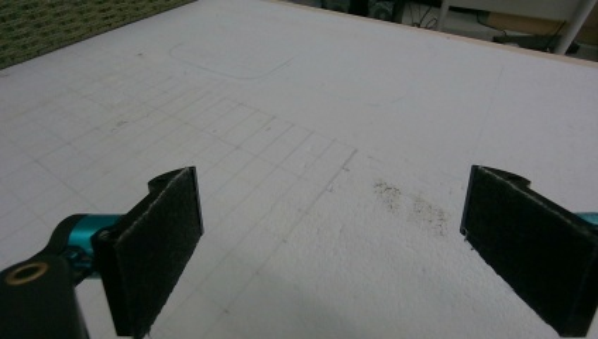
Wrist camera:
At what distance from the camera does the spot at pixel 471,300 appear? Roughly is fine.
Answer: ~15 cm.
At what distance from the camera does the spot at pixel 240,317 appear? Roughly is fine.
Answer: ~15 cm.
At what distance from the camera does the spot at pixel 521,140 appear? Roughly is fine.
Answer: ~24 cm.
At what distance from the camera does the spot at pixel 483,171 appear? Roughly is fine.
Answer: ~9 cm.
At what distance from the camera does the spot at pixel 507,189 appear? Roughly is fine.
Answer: ~8 cm.
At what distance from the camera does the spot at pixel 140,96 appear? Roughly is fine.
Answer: ~29 cm.
